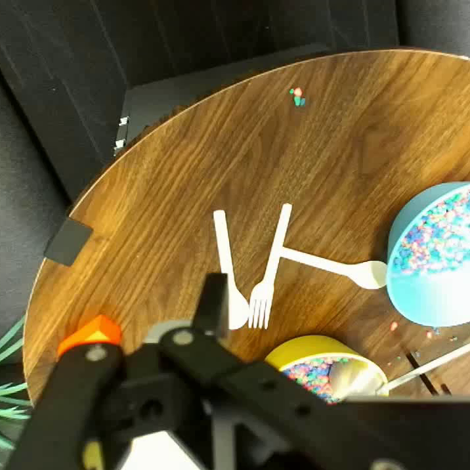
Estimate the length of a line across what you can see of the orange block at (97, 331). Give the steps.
Actual size ≈ 5.9 cm
Edges: (65, 339), (119, 327)
Size in the image = √((119 - 65)² + (339 - 327)²) = 55 px
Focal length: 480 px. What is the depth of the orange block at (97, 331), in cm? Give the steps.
Distance = focal length · actual size / size in the image = 480 · 5.9 / 55 = 51.5 cm
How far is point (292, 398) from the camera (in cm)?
8.7
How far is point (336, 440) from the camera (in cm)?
7.4
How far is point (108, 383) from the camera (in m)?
0.099
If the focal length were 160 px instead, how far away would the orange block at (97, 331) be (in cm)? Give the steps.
Distance = focal length · actual size / size in the image = 160 · 5.9 / 55 = 17.2 cm
